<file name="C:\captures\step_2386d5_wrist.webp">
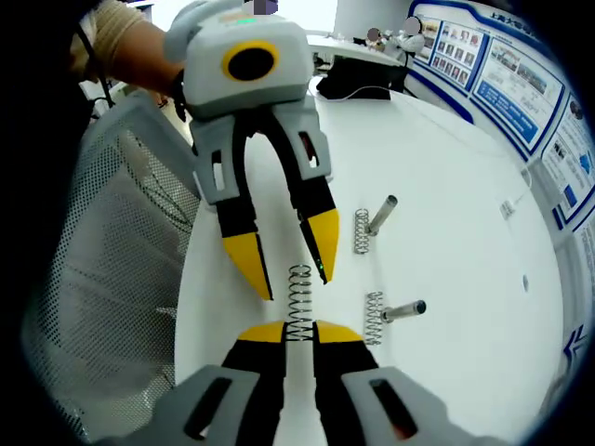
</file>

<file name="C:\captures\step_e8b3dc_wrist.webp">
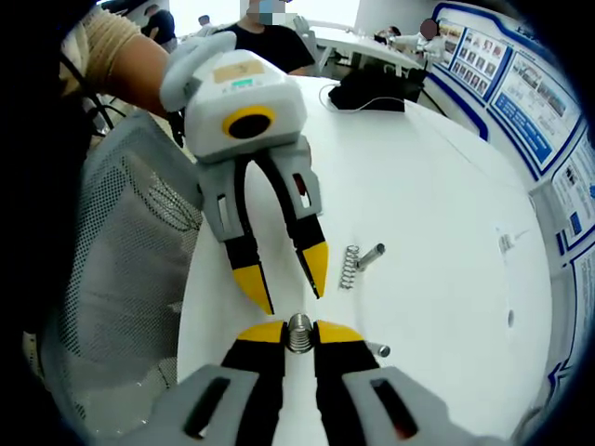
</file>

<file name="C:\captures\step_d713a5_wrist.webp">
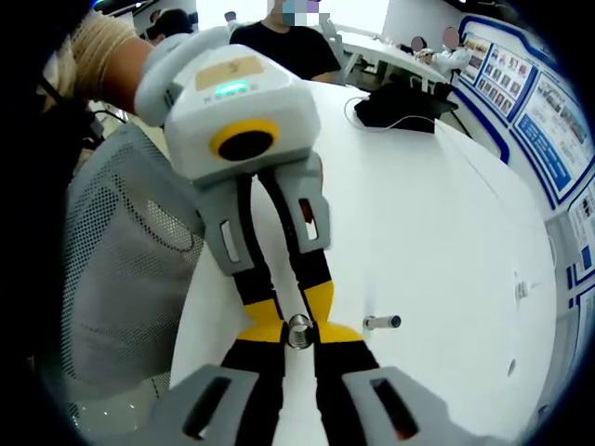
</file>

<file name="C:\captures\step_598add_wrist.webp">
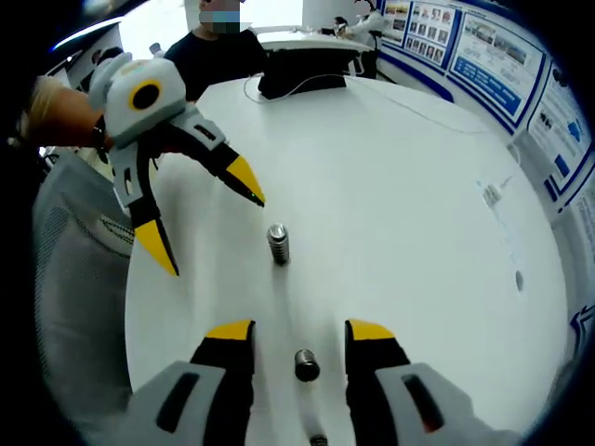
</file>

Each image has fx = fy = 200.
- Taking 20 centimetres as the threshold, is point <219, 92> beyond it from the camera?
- yes
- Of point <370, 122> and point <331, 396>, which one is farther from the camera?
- point <370, 122>
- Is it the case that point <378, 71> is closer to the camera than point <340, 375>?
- no
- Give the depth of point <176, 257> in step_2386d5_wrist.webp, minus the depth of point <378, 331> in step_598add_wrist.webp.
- 18 centimetres
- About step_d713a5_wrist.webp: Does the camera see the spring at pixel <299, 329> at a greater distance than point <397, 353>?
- no
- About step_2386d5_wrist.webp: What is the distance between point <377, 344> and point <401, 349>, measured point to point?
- 3 centimetres
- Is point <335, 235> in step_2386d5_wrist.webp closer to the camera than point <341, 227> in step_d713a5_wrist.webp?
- yes
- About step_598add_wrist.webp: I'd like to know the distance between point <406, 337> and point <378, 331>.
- 11 centimetres
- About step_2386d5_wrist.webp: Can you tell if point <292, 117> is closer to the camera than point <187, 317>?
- yes
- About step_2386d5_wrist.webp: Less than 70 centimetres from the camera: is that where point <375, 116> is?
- yes
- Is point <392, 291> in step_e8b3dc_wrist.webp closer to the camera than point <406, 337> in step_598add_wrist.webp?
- no
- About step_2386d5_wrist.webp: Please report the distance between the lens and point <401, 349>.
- 15 centimetres
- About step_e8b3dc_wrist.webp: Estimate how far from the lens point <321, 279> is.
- 15 centimetres
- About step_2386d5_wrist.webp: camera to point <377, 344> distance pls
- 15 centimetres
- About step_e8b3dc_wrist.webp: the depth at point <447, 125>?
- 46 centimetres
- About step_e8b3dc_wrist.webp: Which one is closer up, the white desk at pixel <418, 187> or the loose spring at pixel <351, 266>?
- the loose spring
